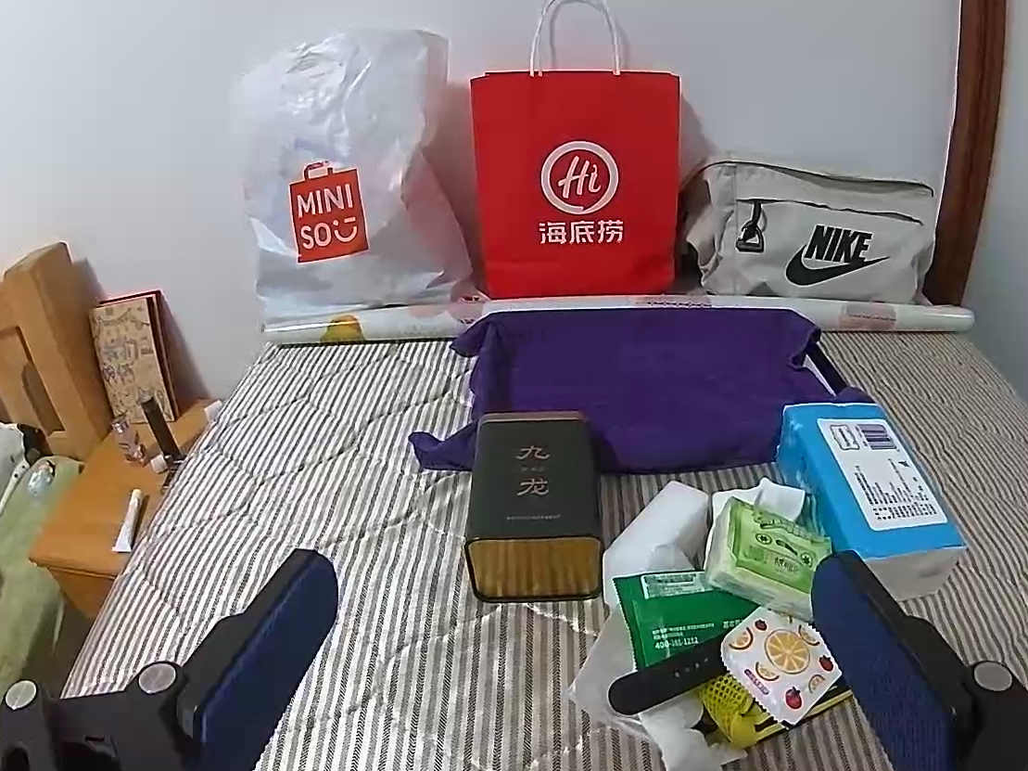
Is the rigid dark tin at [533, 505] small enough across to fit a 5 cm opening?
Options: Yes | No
No
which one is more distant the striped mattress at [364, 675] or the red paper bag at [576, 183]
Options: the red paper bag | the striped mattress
the red paper bag
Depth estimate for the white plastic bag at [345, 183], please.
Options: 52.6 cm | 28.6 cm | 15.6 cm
52.6 cm
